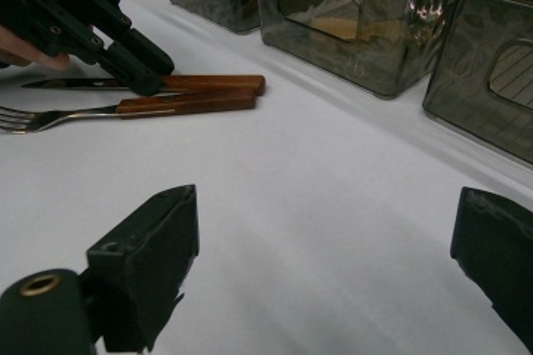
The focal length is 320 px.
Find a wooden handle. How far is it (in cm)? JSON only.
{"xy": [233, 99], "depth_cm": 22.5}
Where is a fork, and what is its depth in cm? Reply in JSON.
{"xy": [15, 122], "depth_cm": 22.8}
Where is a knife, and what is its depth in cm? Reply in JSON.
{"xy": [176, 83], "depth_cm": 24.1}
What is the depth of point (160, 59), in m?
0.249
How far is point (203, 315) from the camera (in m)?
0.132
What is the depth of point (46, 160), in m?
0.204
